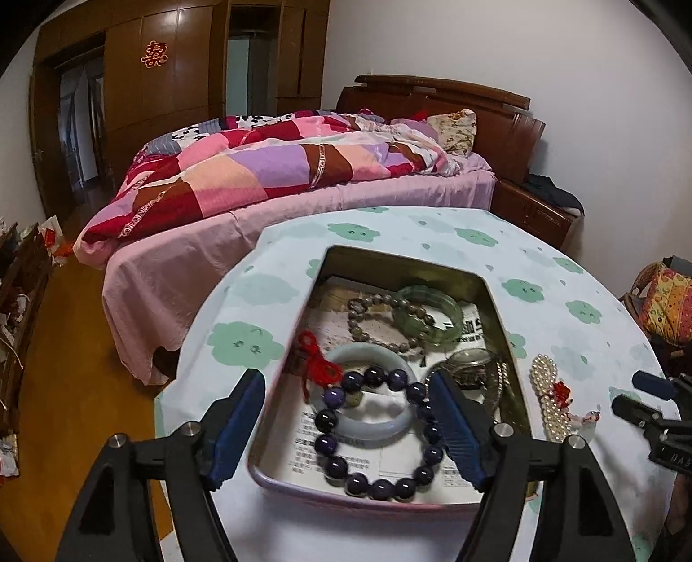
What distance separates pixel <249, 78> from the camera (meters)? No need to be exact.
2.87 m
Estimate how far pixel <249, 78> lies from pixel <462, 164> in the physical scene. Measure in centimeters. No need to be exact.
325 cm
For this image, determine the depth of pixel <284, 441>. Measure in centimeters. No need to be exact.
14 cm
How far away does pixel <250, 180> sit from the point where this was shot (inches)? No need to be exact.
29 in
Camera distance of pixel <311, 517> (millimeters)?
103 mm
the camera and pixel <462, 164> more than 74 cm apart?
Yes
